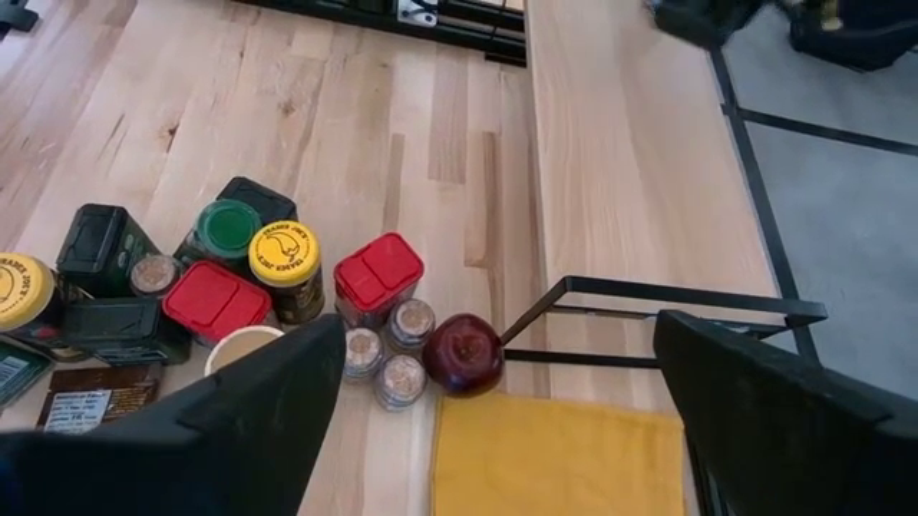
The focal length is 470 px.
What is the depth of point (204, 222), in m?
0.334
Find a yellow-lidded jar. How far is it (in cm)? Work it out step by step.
Pixel: (284, 257)
Edge pixels: (254, 275), (320, 269)
Size in pixels = √((320 − 254)² + (275 − 269)²) = 66 px
Physical size ≈ 4.5 cm
Distance = focal length × physical size ÷ size in pixels = 470 × 4.5 ÷ 66 = 32.0 cm
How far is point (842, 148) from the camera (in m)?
2.001
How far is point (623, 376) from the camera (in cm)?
46.9
